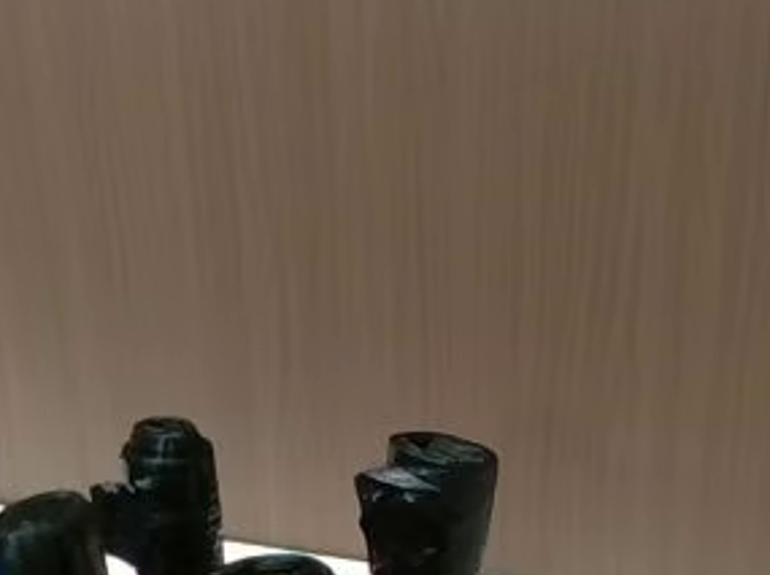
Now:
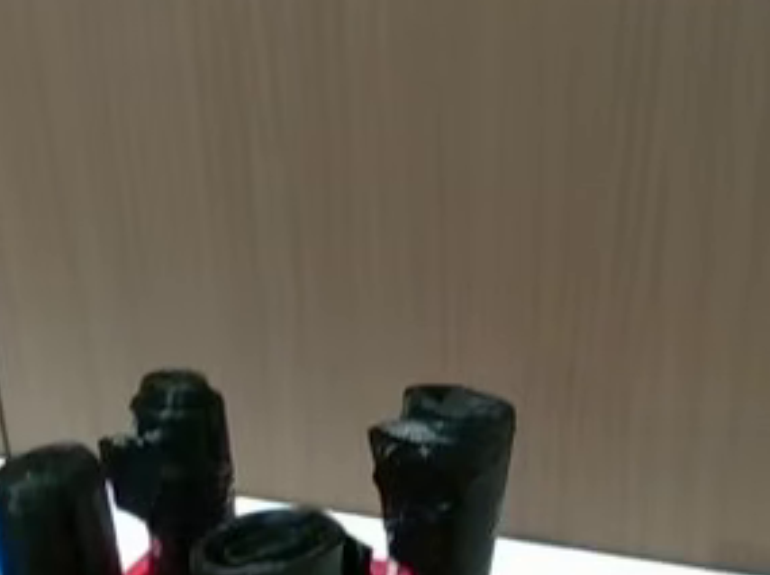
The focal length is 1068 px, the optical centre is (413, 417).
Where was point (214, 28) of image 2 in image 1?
[202, 85]
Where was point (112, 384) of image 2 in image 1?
[97, 429]
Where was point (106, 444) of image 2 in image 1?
[98, 491]
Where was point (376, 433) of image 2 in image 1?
[363, 479]
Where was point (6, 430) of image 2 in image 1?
out of view
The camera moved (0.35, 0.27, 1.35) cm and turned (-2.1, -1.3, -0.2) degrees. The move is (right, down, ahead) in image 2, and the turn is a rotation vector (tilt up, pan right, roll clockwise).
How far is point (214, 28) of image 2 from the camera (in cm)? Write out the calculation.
Same point in image 1: (202, 85)
Lens distortion: small
With the camera's turn undone = (202, 85) rotated by (2.1, 1.3, 0.2) degrees = (226, 42)
Parallax in y = 42 - 28 = 14 px
Pixels from centre = 42 - 417 = -375 px
Depth = (focal length * move down - pixels from centre * move ahead) / parallax = (1068 * 0.27 - (-375) * 1.35) / 14 = (288.36 - (-506.25)) / 14 = 794.61 / 14 = 56.8 cm
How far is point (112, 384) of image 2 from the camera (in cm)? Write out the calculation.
Same point in image 1: (97, 429)
Lens distortion: small
With the camera's turn undone = (97, 429) rotated by (2.1, 1.3, 0.2) degrees = (123, 389)
Parallax in x = 123 - 112 = 11 px
Pixels from centre = 123 - 413 = -290 px
Depth = (focal length * move right - pixels from centre * move ahead) / parallax = (1068 * 0.35 - (-290) * 1.35) / 11 = (373.8 - (-391.5)) / 11 = 765.3 / 11 = 69.6 cm
